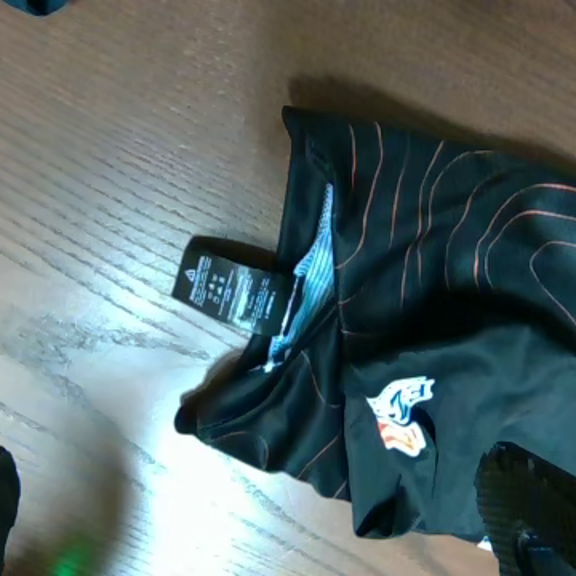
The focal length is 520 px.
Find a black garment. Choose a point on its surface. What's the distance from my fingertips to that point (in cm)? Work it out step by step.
Where the fingertips would meet: at (244, 473), depth ≈ 9.5 cm
Black garment: at (512, 285), depth ≈ 21.3 cm
Forward = object depth - fingertip depth = 21.3 - 9.5 = 11.8 cm
Right of the fingertips ≈ 10.9 cm
Down from the fingertips ≈ -3.5 cm
Straight-line distance = √(forward² + right² + down²) = √(11.8² + 10.9² + (-3.5)²) = 16.4 cm
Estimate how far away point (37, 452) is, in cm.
26.7
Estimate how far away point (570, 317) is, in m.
0.212
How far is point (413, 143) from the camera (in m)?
0.209
